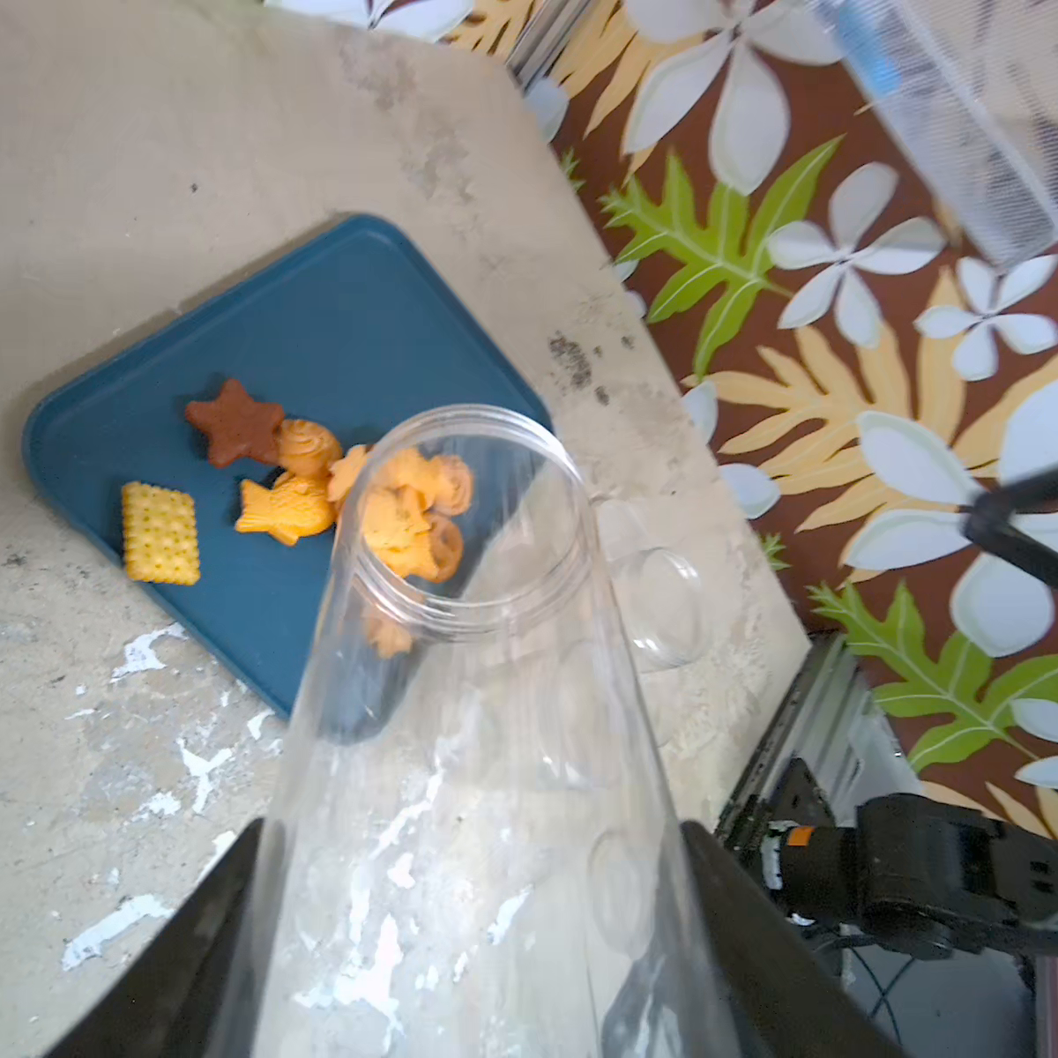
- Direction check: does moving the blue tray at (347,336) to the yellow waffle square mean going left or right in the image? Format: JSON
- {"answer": "left"}
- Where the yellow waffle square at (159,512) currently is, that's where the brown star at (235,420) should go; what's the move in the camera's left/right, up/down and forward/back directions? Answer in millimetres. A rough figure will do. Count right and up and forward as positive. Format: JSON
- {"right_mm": -22, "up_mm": -46, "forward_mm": -36}
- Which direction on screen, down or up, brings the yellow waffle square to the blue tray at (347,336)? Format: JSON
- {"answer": "up"}
